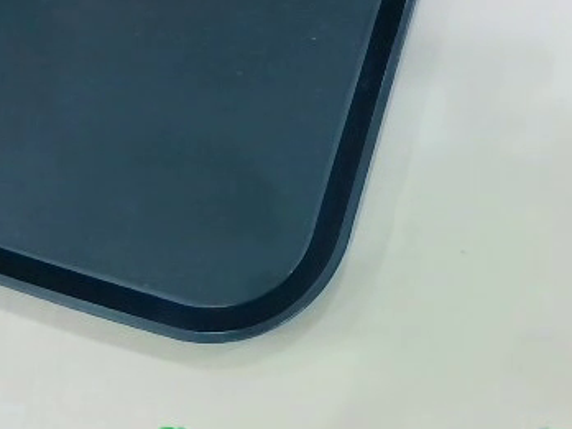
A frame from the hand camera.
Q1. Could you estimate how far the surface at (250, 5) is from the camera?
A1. 27.1 cm

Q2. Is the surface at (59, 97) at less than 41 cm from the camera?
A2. yes

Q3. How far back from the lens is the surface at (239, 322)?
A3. 24.8 cm

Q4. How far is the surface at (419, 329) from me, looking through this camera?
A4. 26.6 cm

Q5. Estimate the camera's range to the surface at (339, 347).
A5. 26.2 cm

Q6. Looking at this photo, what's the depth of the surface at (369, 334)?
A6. 26.4 cm

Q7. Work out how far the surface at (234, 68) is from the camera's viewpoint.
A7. 26.7 cm

